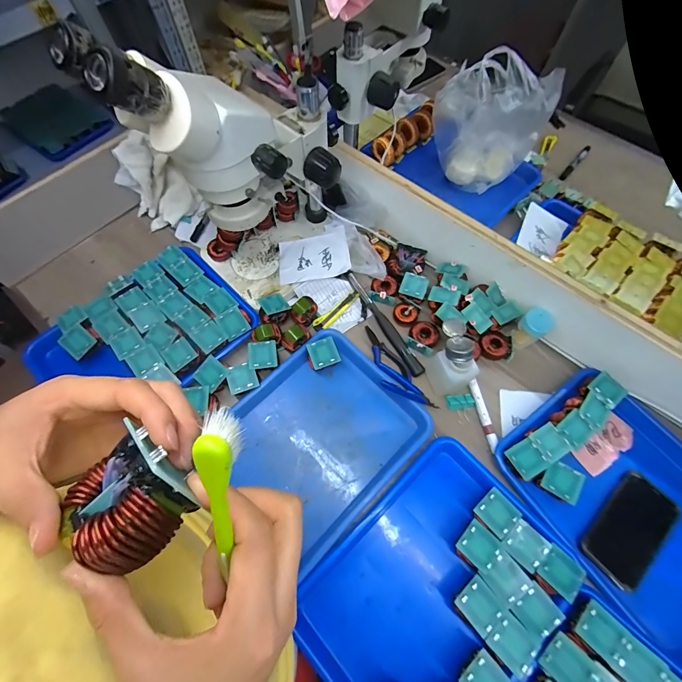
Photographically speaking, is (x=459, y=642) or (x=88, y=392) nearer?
(x=88, y=392)

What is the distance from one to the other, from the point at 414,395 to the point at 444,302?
0.171m

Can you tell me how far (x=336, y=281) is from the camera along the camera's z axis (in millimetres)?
644

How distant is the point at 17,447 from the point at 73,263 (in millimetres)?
696

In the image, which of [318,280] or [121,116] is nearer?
[121,116]

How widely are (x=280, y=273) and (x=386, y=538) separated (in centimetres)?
47.3

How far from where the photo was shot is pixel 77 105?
1245mm

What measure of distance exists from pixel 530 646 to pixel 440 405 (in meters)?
0.307

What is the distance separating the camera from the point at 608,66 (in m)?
1.205

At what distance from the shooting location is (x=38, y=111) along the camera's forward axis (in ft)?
3.984

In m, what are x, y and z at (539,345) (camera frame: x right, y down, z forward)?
(0.364, 0.008, 0.619)

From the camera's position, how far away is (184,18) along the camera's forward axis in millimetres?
1072

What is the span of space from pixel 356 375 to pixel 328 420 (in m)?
0.090

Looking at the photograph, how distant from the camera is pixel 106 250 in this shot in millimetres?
702

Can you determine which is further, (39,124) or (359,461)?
(39,124)

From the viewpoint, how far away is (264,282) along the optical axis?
63.1 centimetres

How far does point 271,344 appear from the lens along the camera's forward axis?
22.14 inches

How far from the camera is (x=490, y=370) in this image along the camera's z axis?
0.607m

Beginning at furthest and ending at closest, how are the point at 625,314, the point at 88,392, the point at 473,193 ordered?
the point at 473,193
the point at 625,314
the point at 88,392

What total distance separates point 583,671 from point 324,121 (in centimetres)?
78.9

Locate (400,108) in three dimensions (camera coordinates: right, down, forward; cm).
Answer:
(14.0, -54.9, 79.9)

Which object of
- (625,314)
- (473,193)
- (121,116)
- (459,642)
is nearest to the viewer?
(121,116)

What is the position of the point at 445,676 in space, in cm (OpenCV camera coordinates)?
(12.7, 40.8, 41.0)
